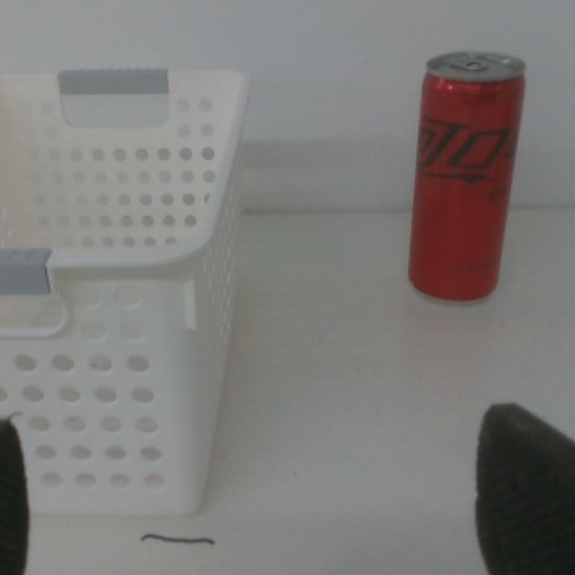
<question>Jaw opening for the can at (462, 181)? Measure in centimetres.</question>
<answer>Something like 5.3 centimetres.</answer>
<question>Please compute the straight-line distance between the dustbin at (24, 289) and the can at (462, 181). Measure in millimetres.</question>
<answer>About 277 millimetres, straight-line.</answer>
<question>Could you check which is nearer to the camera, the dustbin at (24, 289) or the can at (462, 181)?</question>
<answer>I'd say the dustbin.</answer>
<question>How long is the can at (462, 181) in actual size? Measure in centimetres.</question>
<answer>Maybe 15.1 centimetres.</answer>
